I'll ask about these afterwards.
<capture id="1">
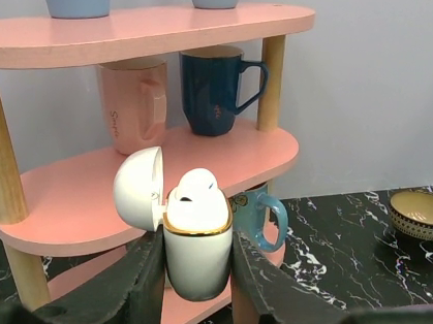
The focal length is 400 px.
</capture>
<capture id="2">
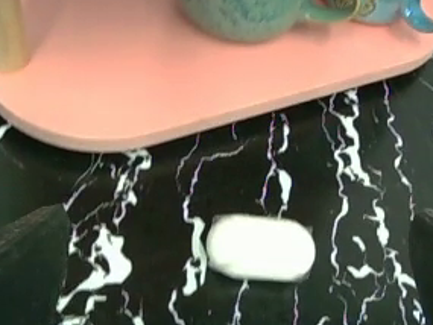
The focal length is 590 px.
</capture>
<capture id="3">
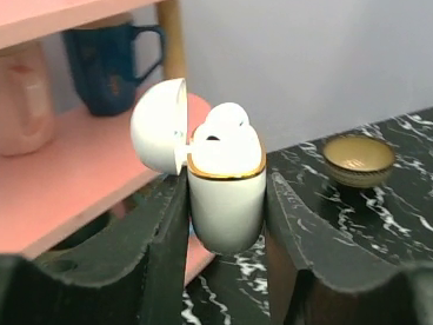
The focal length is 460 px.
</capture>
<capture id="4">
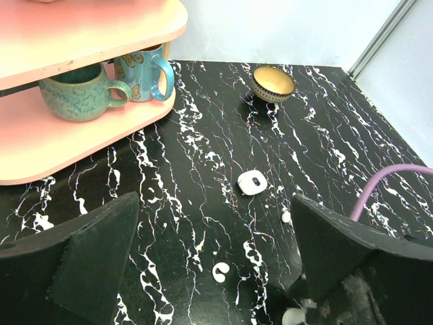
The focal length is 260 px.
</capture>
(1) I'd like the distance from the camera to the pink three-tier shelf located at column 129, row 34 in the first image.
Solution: 31.7 centimeters
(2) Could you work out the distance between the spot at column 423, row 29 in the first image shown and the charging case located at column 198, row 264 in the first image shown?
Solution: 71.5 centimeters
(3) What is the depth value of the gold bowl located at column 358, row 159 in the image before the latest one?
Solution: 73.1 centimeters
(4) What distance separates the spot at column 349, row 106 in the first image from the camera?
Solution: 73.2 centimeters
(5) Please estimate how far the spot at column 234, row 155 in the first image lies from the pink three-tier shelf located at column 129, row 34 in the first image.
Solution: 23.1 centimeters
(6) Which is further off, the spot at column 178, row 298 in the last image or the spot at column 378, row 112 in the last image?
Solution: the spot at column 378, row 112 in the last image
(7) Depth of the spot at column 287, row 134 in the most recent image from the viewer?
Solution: 62.2 centimeters
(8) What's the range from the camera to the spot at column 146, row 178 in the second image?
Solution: 40.2 centimeters
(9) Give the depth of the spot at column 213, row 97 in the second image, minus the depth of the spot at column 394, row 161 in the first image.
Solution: -39.8 centimeters
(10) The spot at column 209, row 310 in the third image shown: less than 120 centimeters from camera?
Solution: yes
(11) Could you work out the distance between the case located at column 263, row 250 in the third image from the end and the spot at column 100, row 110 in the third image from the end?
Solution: 14.0 centimeters
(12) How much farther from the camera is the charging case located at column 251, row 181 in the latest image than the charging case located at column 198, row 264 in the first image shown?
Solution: 36.2 centimeters
